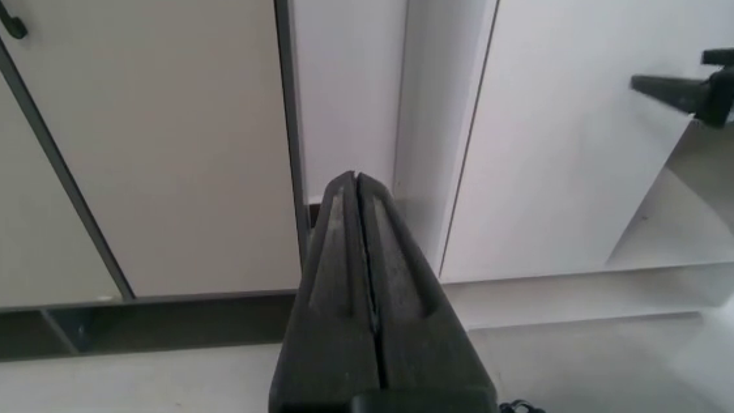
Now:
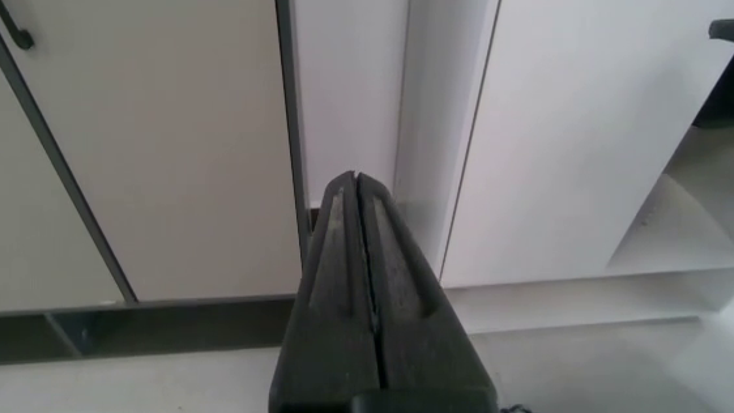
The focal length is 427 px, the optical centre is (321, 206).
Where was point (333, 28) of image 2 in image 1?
[332, 22]
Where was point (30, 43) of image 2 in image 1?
[24, 33]
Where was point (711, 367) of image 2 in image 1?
[711, 363]
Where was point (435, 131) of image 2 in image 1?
[434, 126]
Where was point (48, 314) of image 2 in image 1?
[44, 310]
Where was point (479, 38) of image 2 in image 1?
[479, 31]
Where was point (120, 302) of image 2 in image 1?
[117, 298]
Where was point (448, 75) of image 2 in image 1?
[448, 69]
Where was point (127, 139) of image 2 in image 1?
[123, 134]
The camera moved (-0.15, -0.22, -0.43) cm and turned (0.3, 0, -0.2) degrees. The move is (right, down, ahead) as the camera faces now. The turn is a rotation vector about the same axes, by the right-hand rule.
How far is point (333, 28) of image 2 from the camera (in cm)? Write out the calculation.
Match in image 1: (332, 22)
Lens distortion: small
Without the rotation = (332, 22) rotated by (-0.3, 0, 0.2) degrees = (333, 25)
Disparity in y = 25 - 28 = -3 px, too small to triangulate
Estimated depth ~ 66.1 cm
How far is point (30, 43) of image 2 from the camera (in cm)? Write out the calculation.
Match in image 1: (24, 33)
Lens distortion: small
Without the rotation = (24, 33) rotated by (-0.3, 0, 0.2) degrees = (25, 35)
Disparity in y = 35 - 43 = -8 px, too small to triangulate
Estimated depth ~ 37.2 cm
